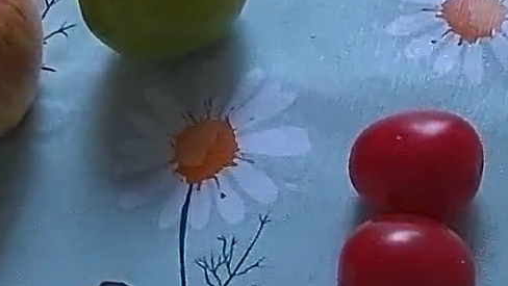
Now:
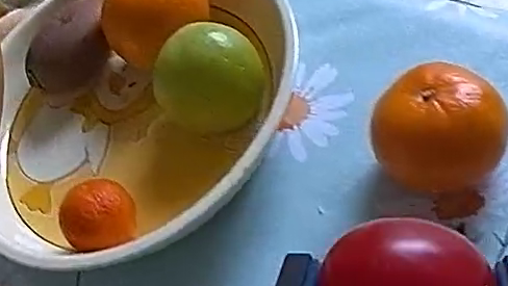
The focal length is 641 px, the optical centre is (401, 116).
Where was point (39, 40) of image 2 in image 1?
out of view
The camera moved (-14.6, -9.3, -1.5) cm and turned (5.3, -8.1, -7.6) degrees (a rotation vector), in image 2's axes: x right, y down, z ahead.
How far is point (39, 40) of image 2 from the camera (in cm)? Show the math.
In image 1: out of view, so can't triangulate
Depth ~ 31.3 cm
